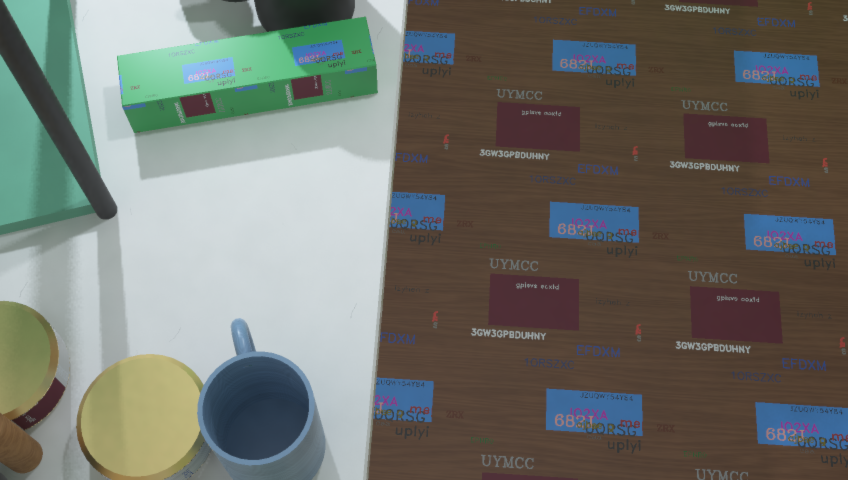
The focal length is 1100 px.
[request] Depth to the can at (143, 420), please. Roughly is fine. Answer in a sentence.
[reply] In camera coordinates, the can at (143, 420) has a depth of 70 cm.
[request] Can you tell how far the box at (247, 74) is from the camera? Roughly is fine. Answer in a sentence.
[reply] From the viewpoint of this photo, the box at (247, 74) is 80 cm away.
[request] I need to know which is nearer the camera, the mug at (261, 415) or the point at (298, 440). Answer in a sentence.
[reply] When the mug at (261, 415) and the point at (298, 440) are compared by distance to the camera, the closer is the point at (298, 440).
[request] If I drew a straight line from the point at (40, 334) to the mug at (261, 415), how long would it be? Roughly is fine. Answer in a sentence.
[reply] The distance separating the point at (40, 334) and the mug at (261, 415) is roughly 15 cm.
[request] Give me the range from the camera to the point at (518, 247). Roughly is fine. Answer in a sentence.
[reply] Seen from the camera, the point at (518, 247) lies at a depth of 162 cm.
